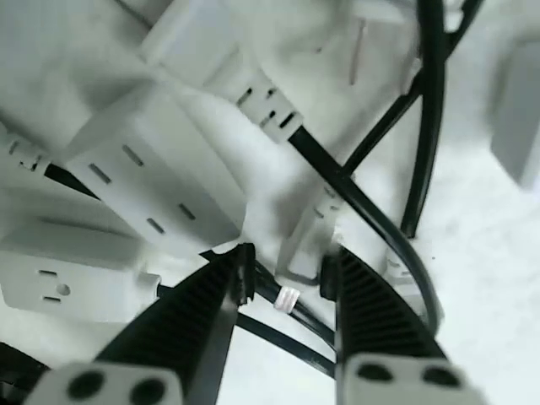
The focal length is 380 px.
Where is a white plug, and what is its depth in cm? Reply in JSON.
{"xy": [141, 155], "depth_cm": 9.6}
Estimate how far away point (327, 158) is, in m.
0.10
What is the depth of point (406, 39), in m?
0.09
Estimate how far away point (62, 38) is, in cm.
10.1
